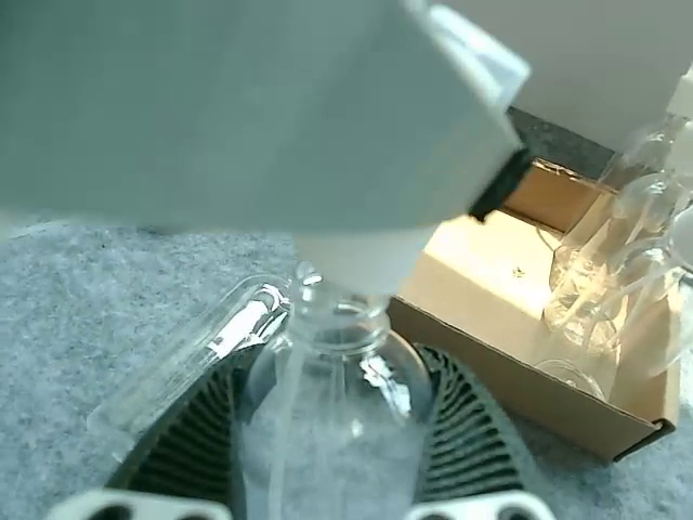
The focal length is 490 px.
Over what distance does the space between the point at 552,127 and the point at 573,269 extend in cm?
17.8

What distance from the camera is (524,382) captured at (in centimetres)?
20.7

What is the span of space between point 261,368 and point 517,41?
40.2 cm

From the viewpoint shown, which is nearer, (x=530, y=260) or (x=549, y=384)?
(x=549, y=384)

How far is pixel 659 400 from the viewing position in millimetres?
196

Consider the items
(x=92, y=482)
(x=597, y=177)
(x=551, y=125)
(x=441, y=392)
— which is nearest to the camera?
(x=441, y=392)

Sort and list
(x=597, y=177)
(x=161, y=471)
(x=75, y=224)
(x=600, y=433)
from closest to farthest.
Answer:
(x=161, y=471), (x=600, y=433), (x=75, y=224), (x=597, y=177)

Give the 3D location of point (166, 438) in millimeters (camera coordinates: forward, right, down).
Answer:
(83, -33, 30)

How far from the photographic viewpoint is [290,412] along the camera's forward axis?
0.316ft

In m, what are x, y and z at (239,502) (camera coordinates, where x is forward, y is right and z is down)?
(0.079, -0.019, 0.039)

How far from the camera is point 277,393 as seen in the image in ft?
0.321

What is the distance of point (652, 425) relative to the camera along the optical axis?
0.623 ft

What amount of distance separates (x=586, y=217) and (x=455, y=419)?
0.238 m

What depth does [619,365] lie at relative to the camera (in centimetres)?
24.6

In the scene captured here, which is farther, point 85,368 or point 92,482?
point 85,368

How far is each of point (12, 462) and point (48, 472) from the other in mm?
15

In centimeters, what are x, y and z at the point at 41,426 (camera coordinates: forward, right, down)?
(19.2, -12.5, 6.5)

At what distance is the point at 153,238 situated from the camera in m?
0.266

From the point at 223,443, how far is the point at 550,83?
0.418 meters

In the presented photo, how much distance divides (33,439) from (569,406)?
0.214 m

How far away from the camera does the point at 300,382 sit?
9.7cm

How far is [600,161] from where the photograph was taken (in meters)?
0.398

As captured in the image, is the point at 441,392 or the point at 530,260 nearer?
the point at 441,392
